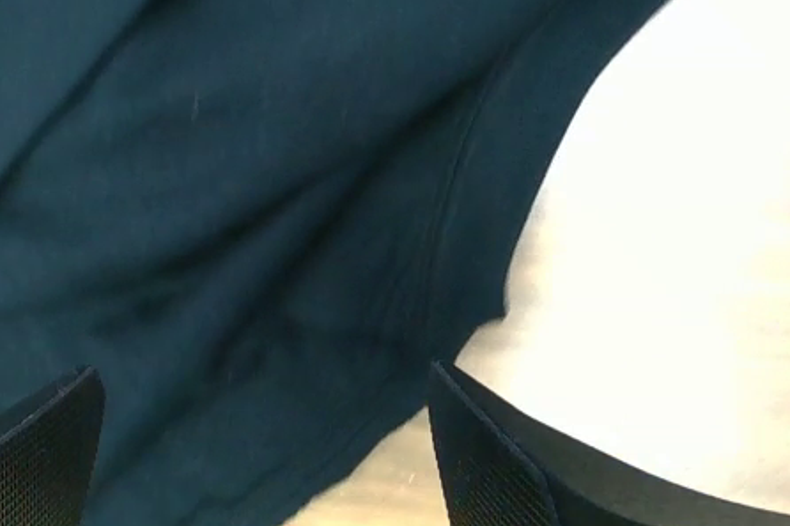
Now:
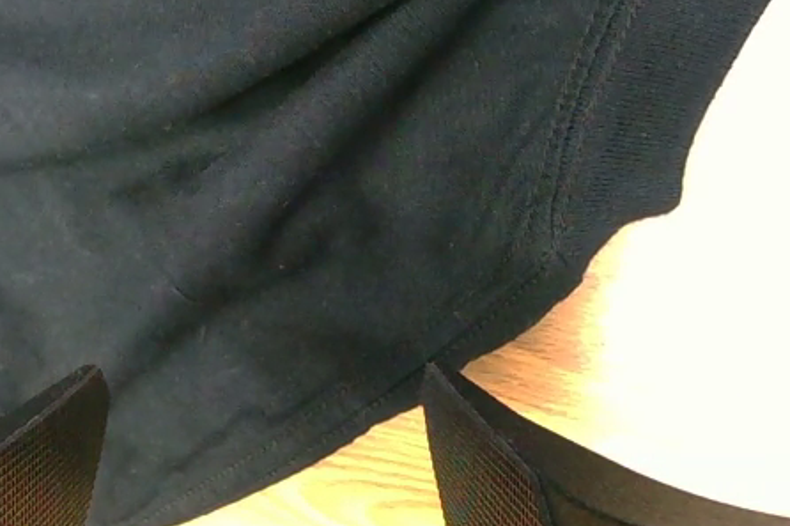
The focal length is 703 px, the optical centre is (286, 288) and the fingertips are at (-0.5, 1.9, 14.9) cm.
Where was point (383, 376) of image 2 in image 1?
[317, 456]
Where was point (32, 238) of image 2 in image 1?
[21, 370]
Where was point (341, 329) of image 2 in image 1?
[281, 423]
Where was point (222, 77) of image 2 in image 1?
[178, 241]
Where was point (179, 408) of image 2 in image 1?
[150, 503]
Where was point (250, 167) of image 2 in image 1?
[203, 302]
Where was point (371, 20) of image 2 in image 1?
[284, 200]
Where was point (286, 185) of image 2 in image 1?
[231, 314]
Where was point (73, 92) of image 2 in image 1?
[60, 255]
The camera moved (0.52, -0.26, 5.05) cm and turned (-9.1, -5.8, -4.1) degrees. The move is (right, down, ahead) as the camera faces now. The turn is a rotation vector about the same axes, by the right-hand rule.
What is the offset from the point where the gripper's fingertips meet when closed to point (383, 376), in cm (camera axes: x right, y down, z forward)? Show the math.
In image 1: (317, 456)
Lens distortion: small
Corrected for the turn = (317, 456) rotated by (9.1, 5.8, 4.1) degrees = (379, 347)
Shift in y = 347 − 376 = -29 px
Pixels from centre = 347 − 288 = 59 px
Depth = (focal length × move down − pixels from centre × move ahead) / shift = (703 × (-0.26) − 59 × 5.05) / (-29) = (-182.78 − 297.95) / (-29) = -480.73 / (-29) = 16.6 cm
Right of the camera = (x − centre x) × depth / focal length = (383 − 286) × 16.6 / 703 = 2.3 cm
Down from the camera = (y − centre y) × depth / focal length = (376 − 288) × 16.6 / 703 = 2.1 cm
Offset = (right, down, depth) − fingertips = (2.3, 2.1, 16.6) − (-0.5, 1.9, 14.9) = (2.8, 0.2, 1.7) cm
Between the fingers? maybe
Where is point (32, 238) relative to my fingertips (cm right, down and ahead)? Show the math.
In image 1: (21, 370)
Lens distortion: small
Corrected for the turn = (21, 370) rotated by (9.1, 5.8, 4.1) degrees = (99, 241)
Shift in x = 99 − 32 = 67 px
Pixels from centre = 99 − 286 = -187 px
Depth = (focal length × move right − pixels from centre × move ahead) / shift = (703 × 0.52 − (-187) × 5.05) / 67 = (365.56 − (-944.35)) / 67 = 1309.91 / 67 = 19.6 cm
Right of the camera = (x − centre x) × depth / focal length = (32 − 286) × 19.6 / 703 = -7.1 cm
Down from the camera = (y − centre y) × depth / focal length = (238 − 288) × 19.6 / 703 = -1.4 cm
Offset = (right, down, depth) − fingertips = (-7.1, -1.4, 19.6) − (-0.5, 1.9, 14.9) = (-6.6, -3.3, 4.7) cm
Between the fingers? no
